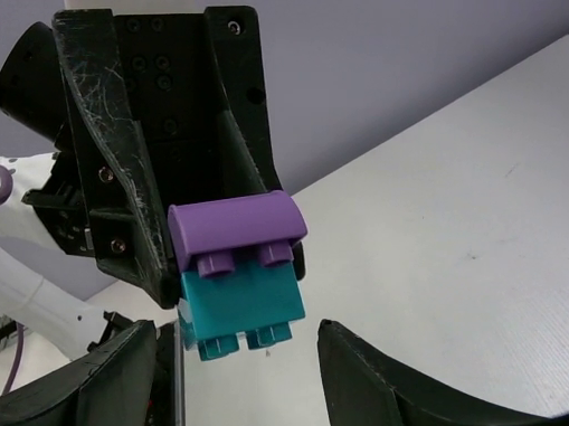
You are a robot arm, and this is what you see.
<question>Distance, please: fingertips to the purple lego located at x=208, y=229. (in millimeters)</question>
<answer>49 mm</answer>
